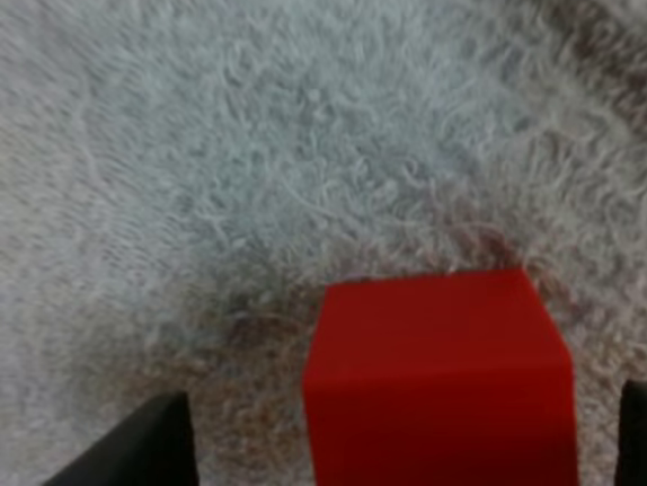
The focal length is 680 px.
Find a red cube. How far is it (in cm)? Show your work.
Location: (440, 376)
Edges: (304, 377), (572, 377)
Span in the image = 572 - 304 = 268 px
Actual span ≈ 3.7 cm
Depth = focal length · actual span / span in the image = 680 · 3.7 / 268 = 9.4 cm
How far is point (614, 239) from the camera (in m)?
0.130
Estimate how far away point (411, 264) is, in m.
0.133
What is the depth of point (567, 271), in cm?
13.2
